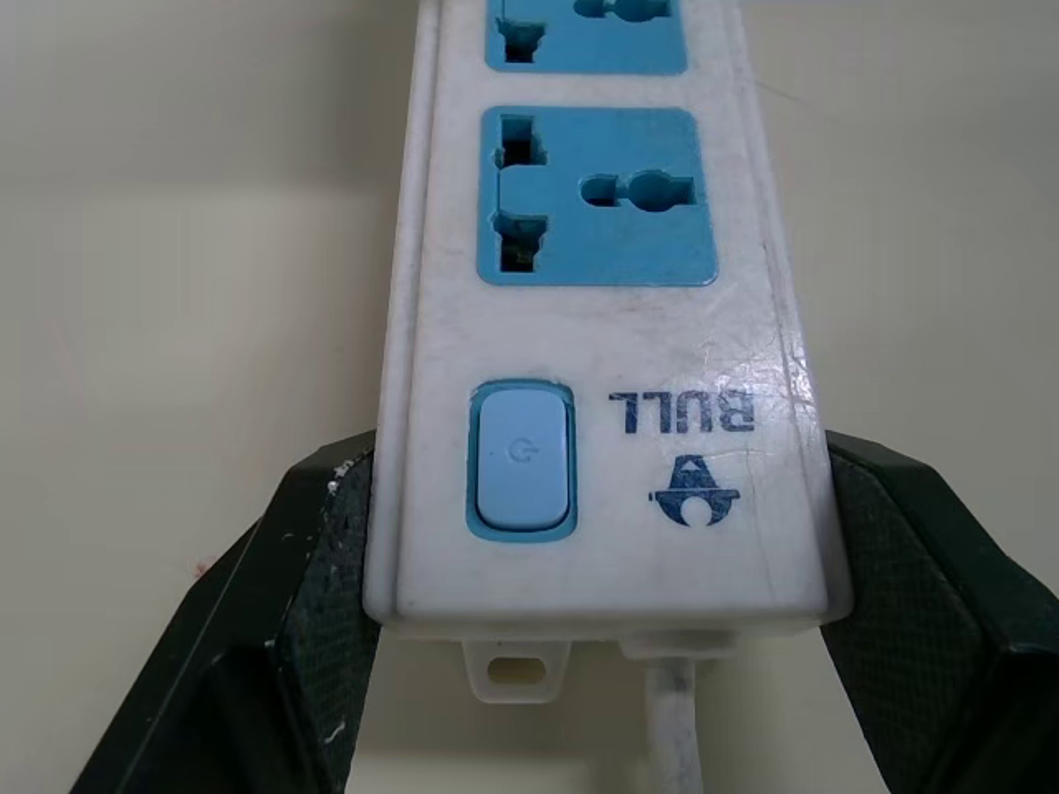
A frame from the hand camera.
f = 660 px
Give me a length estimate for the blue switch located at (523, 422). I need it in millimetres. 18 mm
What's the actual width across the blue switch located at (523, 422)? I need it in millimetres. 11 mm
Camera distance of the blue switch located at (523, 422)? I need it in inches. 3.1 in
